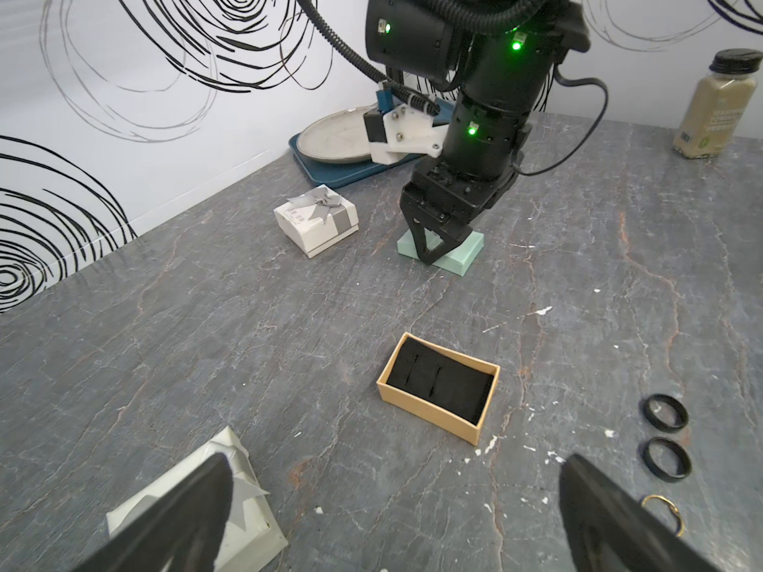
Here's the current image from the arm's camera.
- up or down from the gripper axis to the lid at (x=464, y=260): down
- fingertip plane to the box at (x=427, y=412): 111 millimeters
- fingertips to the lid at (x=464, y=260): 263 millimeters
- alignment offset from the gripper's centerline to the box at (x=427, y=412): right by 21 millimeters and down by 105 millimeters
